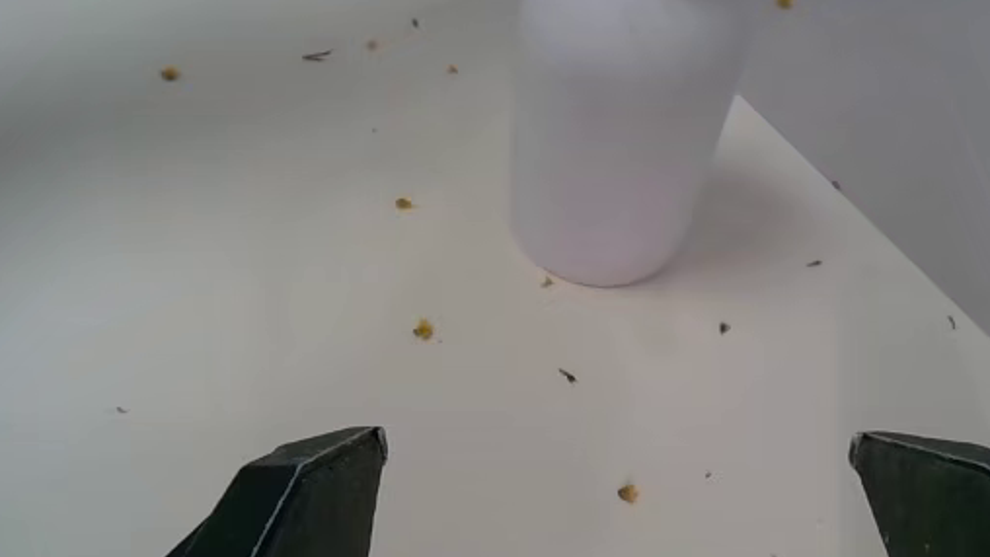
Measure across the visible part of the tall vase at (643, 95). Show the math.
Physical size ≈ 7.3 cm
Edges: (517, 89), (731, 100)
Size in the image = √((731 − 517)² + (100 − 89)²) = 214 px
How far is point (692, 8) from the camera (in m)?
0.23
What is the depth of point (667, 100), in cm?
24.3
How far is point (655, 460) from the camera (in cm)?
28.4
